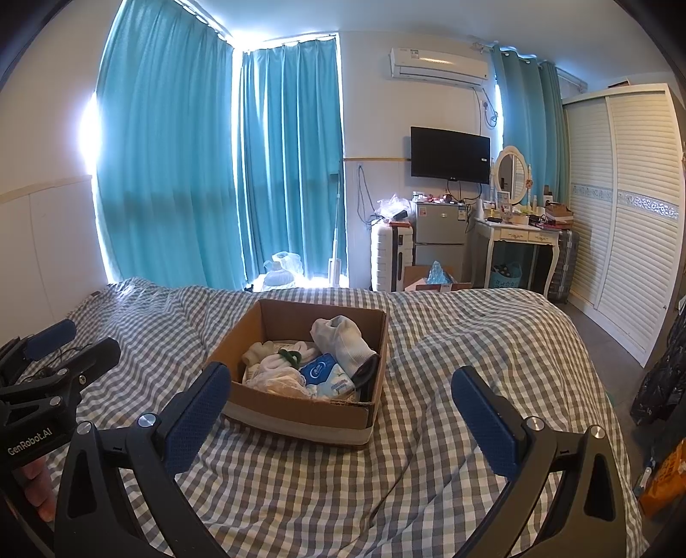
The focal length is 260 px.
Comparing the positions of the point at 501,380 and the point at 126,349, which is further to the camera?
the point at 126,349

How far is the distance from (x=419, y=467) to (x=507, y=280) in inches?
79.21

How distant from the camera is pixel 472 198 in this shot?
2.008 meters

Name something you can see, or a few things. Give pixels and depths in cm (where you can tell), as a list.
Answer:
- dressing table [519,241]: 171.7 cm
- white wardrobe [630,206]
- grey checked cover [449,344]: 42.0 cm
- small fridge [437,241]: 184.3 cm
- brown cardboard box [300,414]: 27.3 cm
- grey-white sock [343,339]: 35.9 cm

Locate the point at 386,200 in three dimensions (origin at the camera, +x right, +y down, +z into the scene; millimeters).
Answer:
(362, -720, 2082)

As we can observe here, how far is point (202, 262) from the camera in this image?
1.621 m

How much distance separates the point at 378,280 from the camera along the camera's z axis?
6.511 feet

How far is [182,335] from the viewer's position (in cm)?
48.6

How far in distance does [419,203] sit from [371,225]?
47.7cm

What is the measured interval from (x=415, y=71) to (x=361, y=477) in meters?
2.455

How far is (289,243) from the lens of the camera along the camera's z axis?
7.733 feet

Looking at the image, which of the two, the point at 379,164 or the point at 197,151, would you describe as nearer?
the point at 197,151

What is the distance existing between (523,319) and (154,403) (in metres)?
0.629

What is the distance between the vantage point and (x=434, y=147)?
72.00 inches

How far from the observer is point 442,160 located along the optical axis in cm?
187.1

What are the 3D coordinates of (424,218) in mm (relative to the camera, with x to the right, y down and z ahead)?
(586, -499, 1787)

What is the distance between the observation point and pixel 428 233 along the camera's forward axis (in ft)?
5.980

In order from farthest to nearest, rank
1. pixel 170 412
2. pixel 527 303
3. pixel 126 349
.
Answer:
pixel 527 303
pixel 126 349
pixel 170 412
